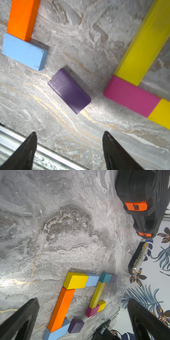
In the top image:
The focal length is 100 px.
Exercise: find the lateral displacement from the fingertips to the magenta block at (130, 96). (Unit: cm)

right by 7.4 centimetres

What tool-frame translation puts the tip on the long orange block at (22, 19)? (Unit: cm)

left by 6.4 centimetres; up by 10.2 centimetres; forward by 8.2 centimetres

Check whether the end effector's approach axis comes within 4 centimetres of the light blue block at (24, 51).

no

What about the purple block at (69, 91), within 10 centimetres of the jaw tips?

yes

